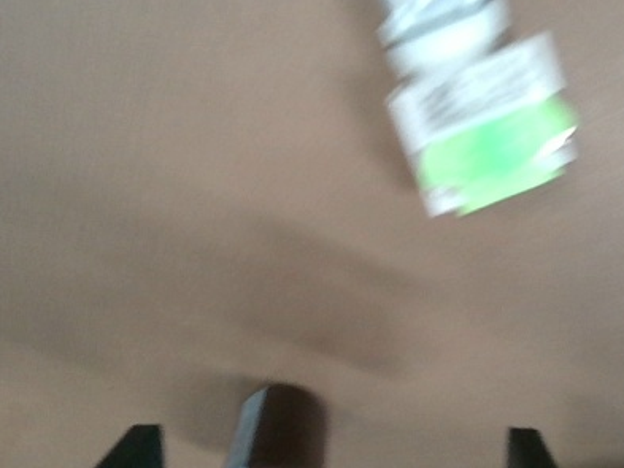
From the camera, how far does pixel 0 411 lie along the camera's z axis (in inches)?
8.37

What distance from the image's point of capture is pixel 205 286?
0.19 meters

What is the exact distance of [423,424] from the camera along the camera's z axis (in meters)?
0.20

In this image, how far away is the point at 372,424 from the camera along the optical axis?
0.20m

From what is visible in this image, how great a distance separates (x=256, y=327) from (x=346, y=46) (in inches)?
3.53

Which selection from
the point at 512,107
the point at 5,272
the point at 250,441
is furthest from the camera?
the point at 5,272

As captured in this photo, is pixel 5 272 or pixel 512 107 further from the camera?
pixel 5 272

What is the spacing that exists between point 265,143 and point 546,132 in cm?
7.9

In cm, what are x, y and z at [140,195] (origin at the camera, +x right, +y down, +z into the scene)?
(-5.0, -1.1, 18.8)

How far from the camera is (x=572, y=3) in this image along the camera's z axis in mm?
162

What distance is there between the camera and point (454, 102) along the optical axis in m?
0.14

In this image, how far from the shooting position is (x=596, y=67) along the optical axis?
166 mm

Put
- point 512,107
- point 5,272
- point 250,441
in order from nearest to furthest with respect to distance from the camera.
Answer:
1. point 512,107
2. point 250,441
3. point 5,272

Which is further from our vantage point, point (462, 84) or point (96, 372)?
point (96, 372)

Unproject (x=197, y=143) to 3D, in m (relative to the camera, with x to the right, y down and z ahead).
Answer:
(-0.033, -0.026, 0.182)

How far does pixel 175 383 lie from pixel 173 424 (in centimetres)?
1.5

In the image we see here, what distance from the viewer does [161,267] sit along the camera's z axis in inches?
7.63

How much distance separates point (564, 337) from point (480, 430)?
1.67 inches

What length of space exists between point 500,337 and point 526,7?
0.326 ft

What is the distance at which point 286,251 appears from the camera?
18.9cm

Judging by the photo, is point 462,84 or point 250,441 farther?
point 250,441

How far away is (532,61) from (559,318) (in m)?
0.09

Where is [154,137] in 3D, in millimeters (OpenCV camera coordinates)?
(-45, -28, 183)
